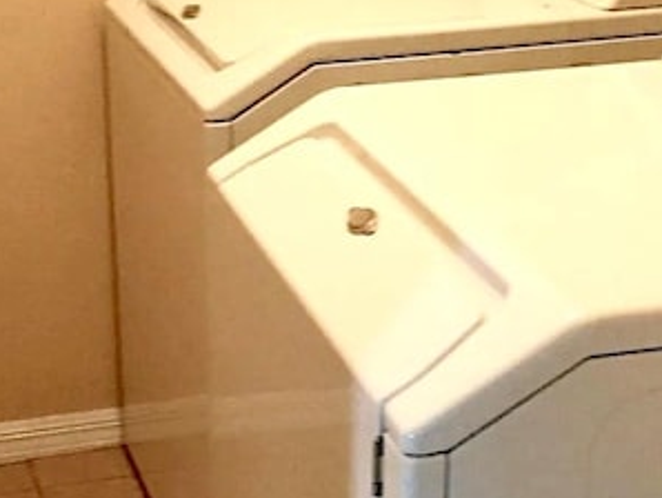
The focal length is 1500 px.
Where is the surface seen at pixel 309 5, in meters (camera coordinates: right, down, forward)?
(-0.03, -0.36, 2.24)

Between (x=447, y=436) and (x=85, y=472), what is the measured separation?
5.57 feet

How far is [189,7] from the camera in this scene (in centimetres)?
232

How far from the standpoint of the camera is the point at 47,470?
9.18 feet

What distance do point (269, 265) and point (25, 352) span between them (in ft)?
4.57

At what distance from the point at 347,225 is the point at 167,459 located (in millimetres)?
1091

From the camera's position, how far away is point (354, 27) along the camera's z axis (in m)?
2.11

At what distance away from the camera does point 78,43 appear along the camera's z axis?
2633 mm

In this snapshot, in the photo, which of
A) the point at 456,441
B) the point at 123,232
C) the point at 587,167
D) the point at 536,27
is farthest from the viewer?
the point at 123,232

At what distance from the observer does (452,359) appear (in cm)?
125

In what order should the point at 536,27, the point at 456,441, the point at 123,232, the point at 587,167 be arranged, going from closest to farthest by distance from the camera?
1. the point at 456,441
2. the point at 587,167
3. the point at 536,27
4. the point at 123,232

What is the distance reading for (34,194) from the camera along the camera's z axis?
8.87 ft

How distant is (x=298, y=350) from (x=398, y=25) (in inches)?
30.5

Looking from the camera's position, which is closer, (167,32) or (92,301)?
(167,32)

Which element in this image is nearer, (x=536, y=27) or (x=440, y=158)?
(x=440, y=158)

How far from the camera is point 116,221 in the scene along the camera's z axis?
8.88 ft

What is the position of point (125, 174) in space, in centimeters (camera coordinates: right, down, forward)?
(-36, -13, 258)

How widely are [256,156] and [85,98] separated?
40.1 inches

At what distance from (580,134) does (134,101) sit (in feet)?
3.27

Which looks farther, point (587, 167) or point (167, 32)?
point (167, 32)

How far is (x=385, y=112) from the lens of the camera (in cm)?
173

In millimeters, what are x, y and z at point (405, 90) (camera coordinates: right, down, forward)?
(89, -192, 1820)

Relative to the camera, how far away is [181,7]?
2334 mm
